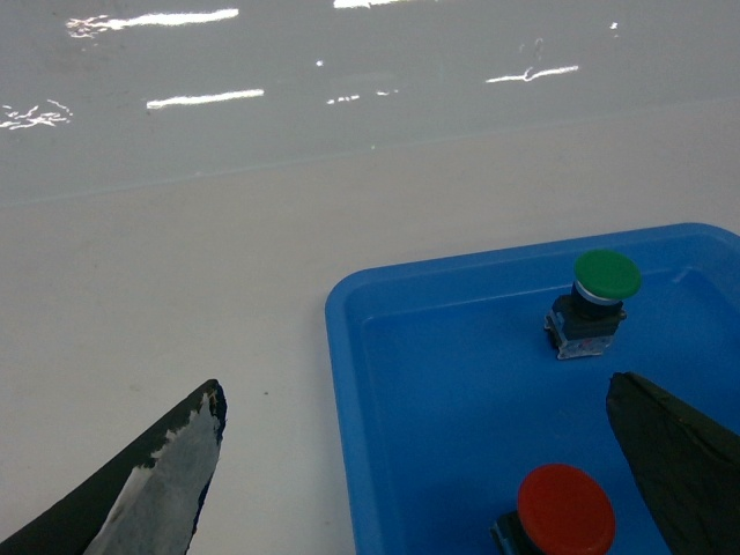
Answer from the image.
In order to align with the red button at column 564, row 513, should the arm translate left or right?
Right.
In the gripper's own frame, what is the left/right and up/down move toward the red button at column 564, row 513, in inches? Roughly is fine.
Right by 3 inches / down by 4 inches.
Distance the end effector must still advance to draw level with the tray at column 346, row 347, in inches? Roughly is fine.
6 inches.
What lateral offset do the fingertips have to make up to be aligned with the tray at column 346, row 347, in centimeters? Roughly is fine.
Left by 3 centimeters.
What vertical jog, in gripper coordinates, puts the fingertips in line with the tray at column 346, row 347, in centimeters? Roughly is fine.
Down by 11 centimeters.
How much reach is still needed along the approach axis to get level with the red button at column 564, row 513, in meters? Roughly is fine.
0.04 meters.
